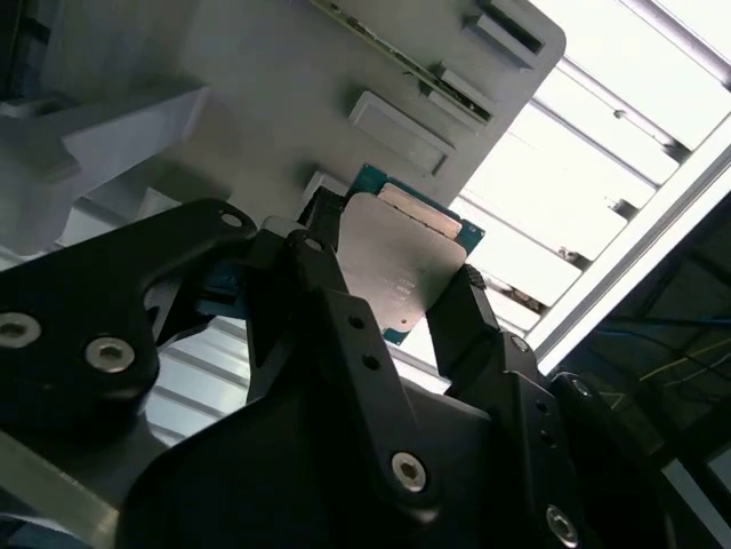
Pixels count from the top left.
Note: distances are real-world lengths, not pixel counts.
Question: Compute the norm of the vector from the spot at <491, 40> to the spot at <714, 88>.
Answer: about 12.5 cm

Question: Need depth of the spot at <714, 88> from the camera.
Answer: about 23.4 cm

Question: Identify whichever of the spot at <403, 220> and the spot at <360, 161> lies farther from the camera.
Answer: the spot at <360, 161>

Question: What is the distance between the camera and the spot at <463, 152>?
Answer: about 24.2 cm

Question: depth of the spot at <491, 40>
Answer: about 21.5 cm

